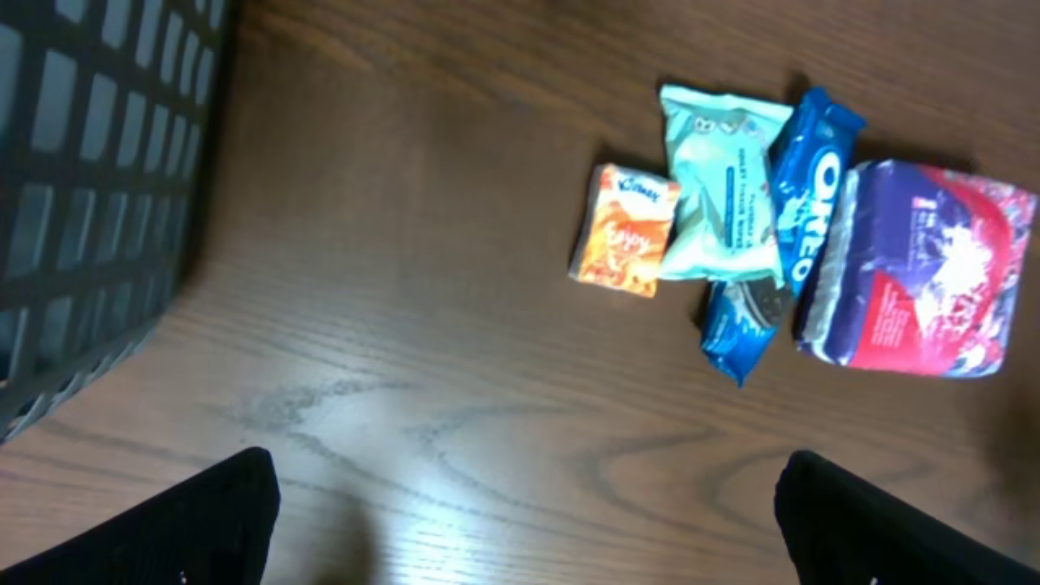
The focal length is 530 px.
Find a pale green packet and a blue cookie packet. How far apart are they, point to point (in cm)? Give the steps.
Pale green packet: pixel (723, 129), depth ≈ 31.7 cm
Blue cookie packet: pixel (749, 306), depth ≈ 33.9 cm
Offset across the image ≈ 11.0 cm
Depth offset = 33.9 − 31.7 = 2.2 cm
Straight-line distance = √(offset across the image² + depth offset²) = √(11.0² + 2.2²) = 11.2 cm
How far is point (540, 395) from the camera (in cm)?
35.1
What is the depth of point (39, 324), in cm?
15.7
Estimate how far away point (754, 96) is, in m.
0.35
